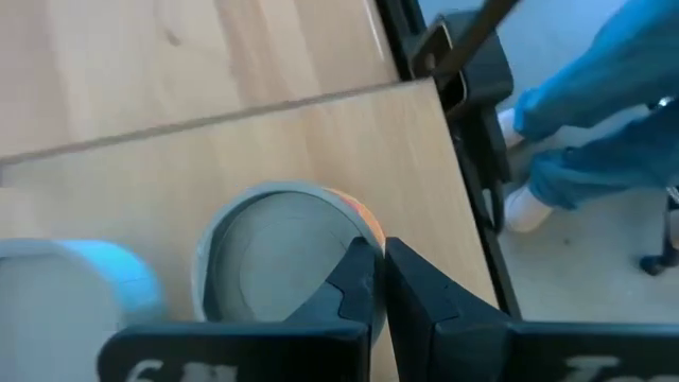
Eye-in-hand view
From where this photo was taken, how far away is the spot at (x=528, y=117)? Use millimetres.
891 millimetres
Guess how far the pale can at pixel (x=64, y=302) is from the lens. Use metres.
0.112 metres
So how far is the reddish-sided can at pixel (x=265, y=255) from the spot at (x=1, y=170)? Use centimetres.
12.4 centimetres
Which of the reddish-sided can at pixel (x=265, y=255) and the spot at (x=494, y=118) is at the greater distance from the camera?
the spot at (x=494, y=118)
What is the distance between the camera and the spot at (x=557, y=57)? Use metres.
1.115 metres
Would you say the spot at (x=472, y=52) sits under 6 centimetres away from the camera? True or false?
false
